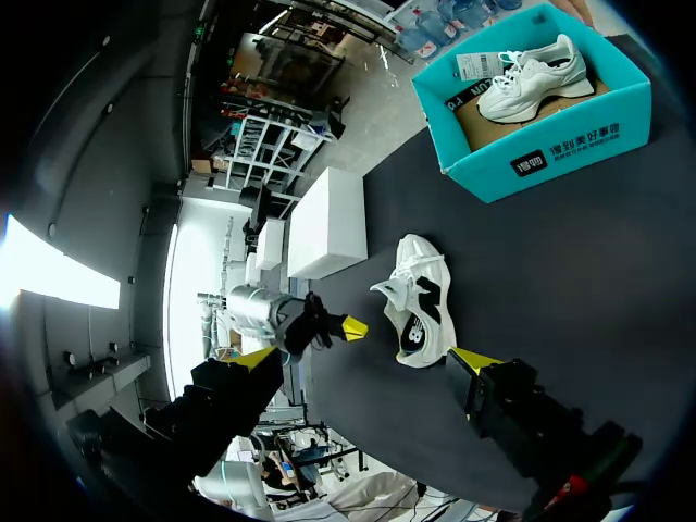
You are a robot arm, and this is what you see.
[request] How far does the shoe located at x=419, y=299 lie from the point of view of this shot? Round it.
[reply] Estimated at 17in.
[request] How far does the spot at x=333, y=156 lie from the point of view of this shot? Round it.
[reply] Estimated at 117in.
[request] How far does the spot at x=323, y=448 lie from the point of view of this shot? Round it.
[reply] Estimated at 79in.
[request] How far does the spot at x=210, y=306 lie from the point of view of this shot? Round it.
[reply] Estimated at 56in.
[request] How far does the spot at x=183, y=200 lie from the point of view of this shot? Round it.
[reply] Estimated at 144in.
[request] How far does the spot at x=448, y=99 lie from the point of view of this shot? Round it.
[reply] Estimated at 16in.
